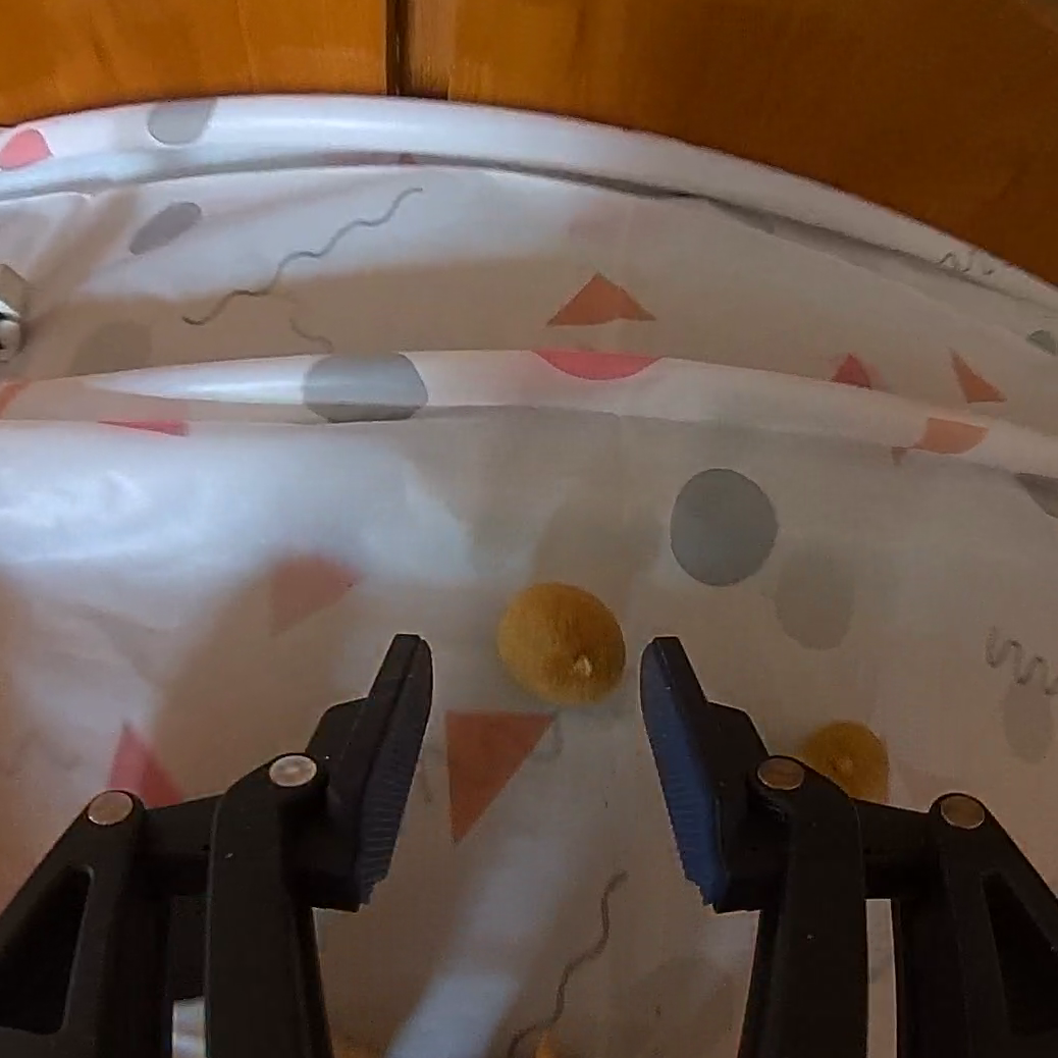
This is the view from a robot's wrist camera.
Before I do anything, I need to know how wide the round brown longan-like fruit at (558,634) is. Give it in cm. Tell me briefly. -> The round brown longan-like fruit at (558,634): about 2.7 cm.
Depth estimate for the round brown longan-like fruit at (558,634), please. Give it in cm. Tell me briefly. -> Close to 12.8 cm.
